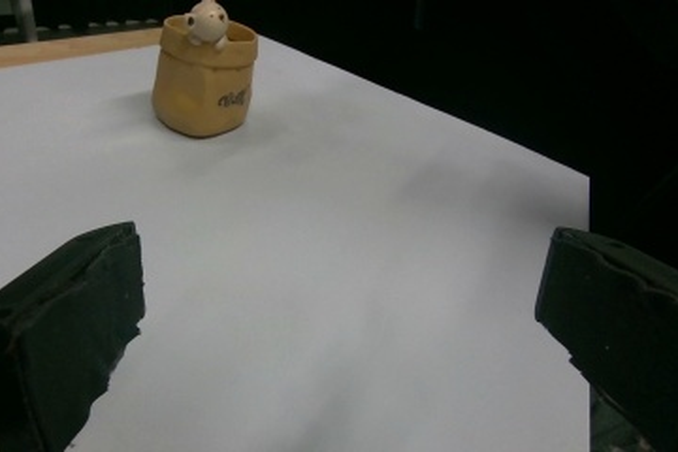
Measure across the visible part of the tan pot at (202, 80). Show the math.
Physical size ~ 7.4 cm
Edges: (157, 71), (251, 84)
Apparent size = sqrt((251 - 157)**2 + (84 - 71)**2) = 95 px
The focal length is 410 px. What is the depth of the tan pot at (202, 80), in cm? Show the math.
Distance = focal length * physical size / apparent size = 410 * 7.4 / 95 = 31.9 cm
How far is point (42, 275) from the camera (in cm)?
6.7
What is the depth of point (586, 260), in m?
0.07
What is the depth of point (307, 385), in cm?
19.2
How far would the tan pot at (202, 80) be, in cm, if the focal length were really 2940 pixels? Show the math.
Distance = focal length * physical size / apparent size = 2940 * 7.4 / 95 = 229.0 cm
